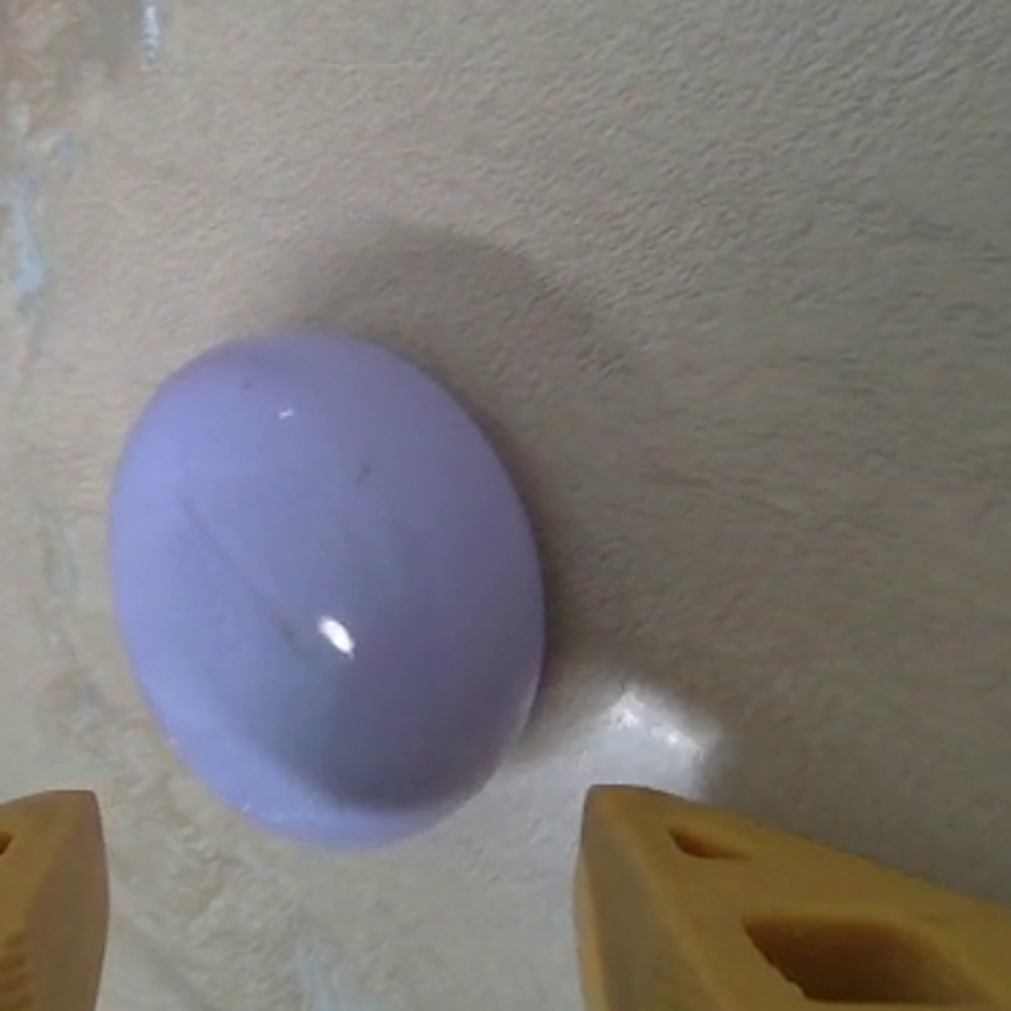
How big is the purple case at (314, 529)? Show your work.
Actual size ≈ 4.6 cm
Endpoints: (272, 338), (383, 840)
Apparent size = sqrt((383 - 272)^2 + (840 - 338)^2) = 514 px
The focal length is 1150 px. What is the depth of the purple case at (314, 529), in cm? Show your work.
Distance from the camera = focal length * actual size / apparent size = 1150 * 4.6 / 514 = 10.3 cm
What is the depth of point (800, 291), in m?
0.084
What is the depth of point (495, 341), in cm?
10.4
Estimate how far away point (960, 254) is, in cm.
7.6
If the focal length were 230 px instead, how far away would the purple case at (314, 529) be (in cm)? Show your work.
Distance from the camera = focal length * actual size / apparent size = 230 * 4.6 / 514 = 2.1 cm
